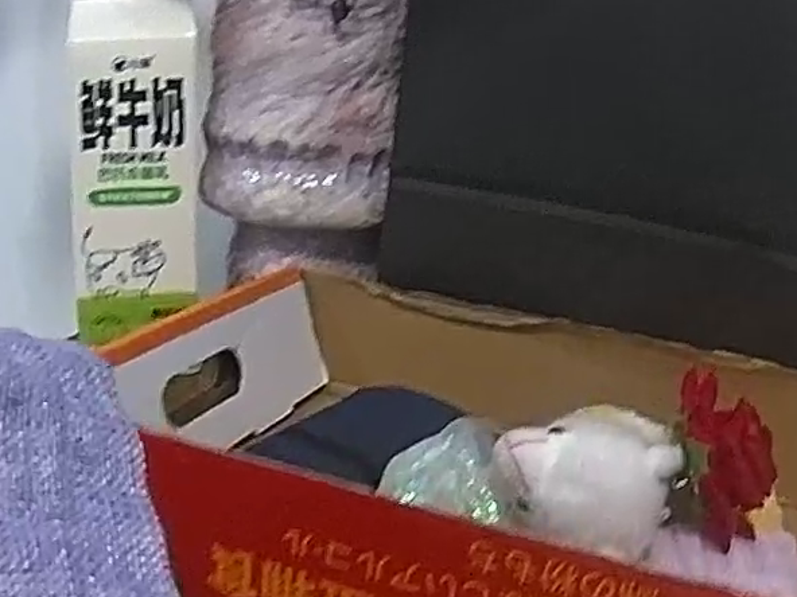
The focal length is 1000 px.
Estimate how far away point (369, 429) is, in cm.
41.4
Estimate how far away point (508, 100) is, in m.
0.471
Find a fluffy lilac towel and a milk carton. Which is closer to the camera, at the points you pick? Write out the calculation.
Fluffy lilac towel: pixel (10, 551), depth ≈ 18.7 cm
Milk carton: pixel (129, 35), depth ≈ 50.1 cm
Depths: 18.7 < 50.1
Closer to the camera: fluffy lilac towel
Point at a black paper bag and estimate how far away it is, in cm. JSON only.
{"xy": [653, 35], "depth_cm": 42.4}
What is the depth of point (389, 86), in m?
0.510
